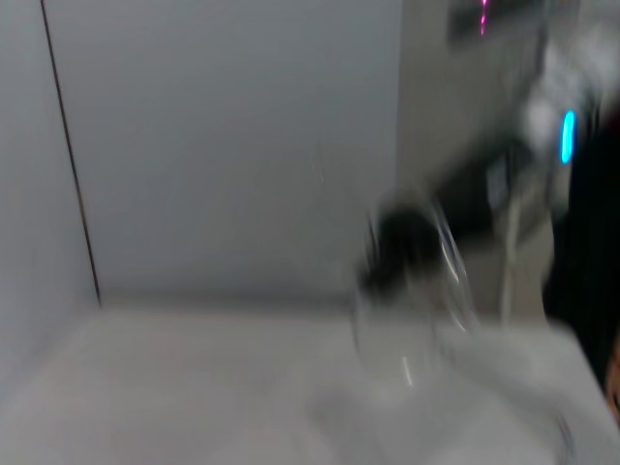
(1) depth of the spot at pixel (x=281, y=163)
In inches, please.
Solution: ~28.6 in
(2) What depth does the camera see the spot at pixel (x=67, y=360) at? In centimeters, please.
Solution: ~61.7 cm
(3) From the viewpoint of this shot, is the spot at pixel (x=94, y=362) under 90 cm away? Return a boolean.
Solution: true
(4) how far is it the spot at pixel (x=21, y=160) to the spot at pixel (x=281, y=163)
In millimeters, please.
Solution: ~288 mm
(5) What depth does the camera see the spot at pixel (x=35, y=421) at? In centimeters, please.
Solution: ~53.8 cm
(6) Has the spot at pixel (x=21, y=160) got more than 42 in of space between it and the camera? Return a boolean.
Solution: false
